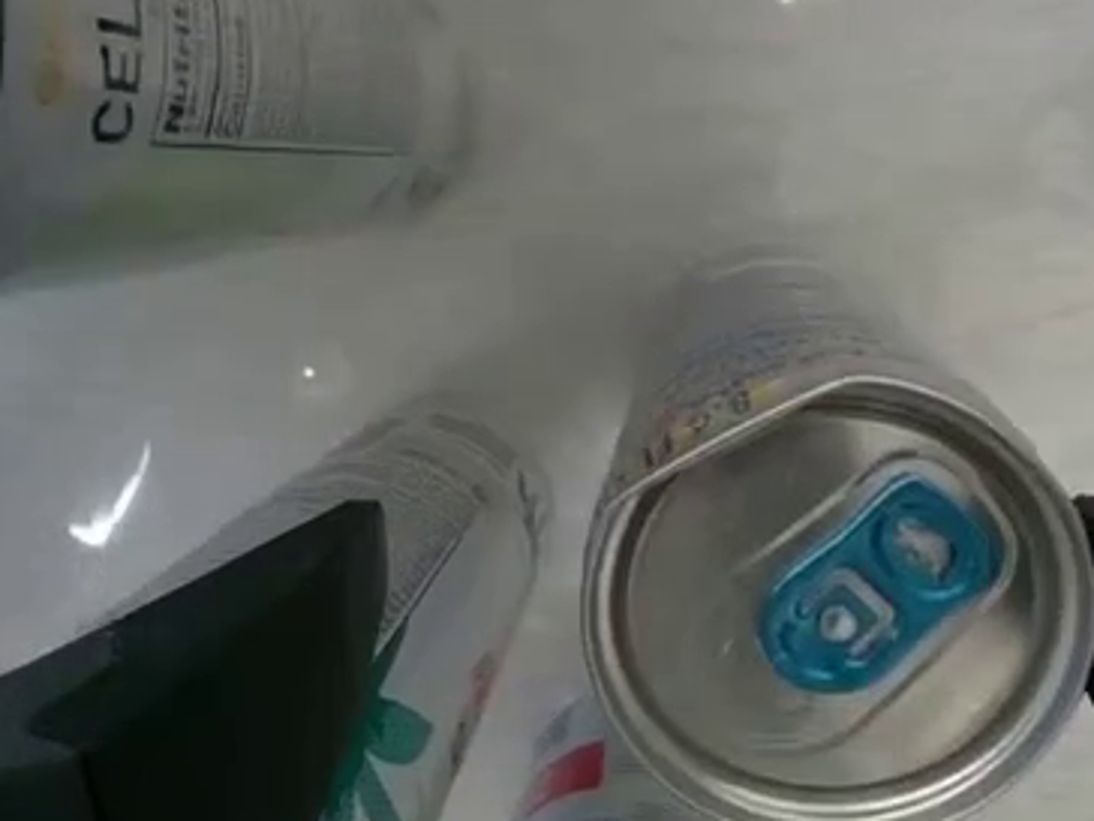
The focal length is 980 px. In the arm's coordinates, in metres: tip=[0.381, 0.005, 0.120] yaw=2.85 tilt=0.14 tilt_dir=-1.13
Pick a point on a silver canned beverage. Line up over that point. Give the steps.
Silver canned beverage: pixel (843, 602)
Spot straight below the gripper: (748, 556)
Error right in the image ≈ 0.009 m
Error up in the image ≈ 0.000 m
Image right, in the arm's axes = (cos(yaw), sin(yaw)) = (cos(2.85), sin(2.85)) = (-0.958, 0.287)
Image up, in the arm's axes = (-sin(yaw), cos(yaw)) = (-0.287, -0.958)
Move = error right × image right + error up × image up = 0.009 × (-0.958, 0.287) + 0.000 × (-0.287, -0.958) = (-0.009, 0.003) m
Goal = tip + move = (0.381, 0.005) + (-0.009, 0.003) = (0.372, 0.008) m
Distance to move = √((-0.009)² + 0.003²) = 0.009 m
Lined up before the move (within 0.02 m)? 0.009 < 0.02, so yes
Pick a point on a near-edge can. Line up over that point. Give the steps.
Near-edge can: pixel (61, 70)
Spot straight below the gripper: (748, 556)
Error right in the image ≈ -0.057 m
Error up in the image ≈ 0.050 m
Image right, in the arm's axes = (cos(yaw), sin(yaw)) = (cos(2.85), sin(2.85)) = (-0.958, 0.287)
Image up, in the arm's axes = (-sin(yaw), cos(yaw)) = (-0.287, -0.958)
Move = error right × image right + error up × image up = -0.057 × (-0.958, 0.287) + 0.050 × (-0.287, -0.958) = (0.040, -0.064) m
Goal = tip + move = (0.381, 0.005) + (0.040, -0.064) = (0.421, -0.059) m
Distance to move = √(0.040² + (-0.064)²) = 0.075 m
Lined up before the move (within 0.02 m)? 0.075 ≥ 0.02, so no
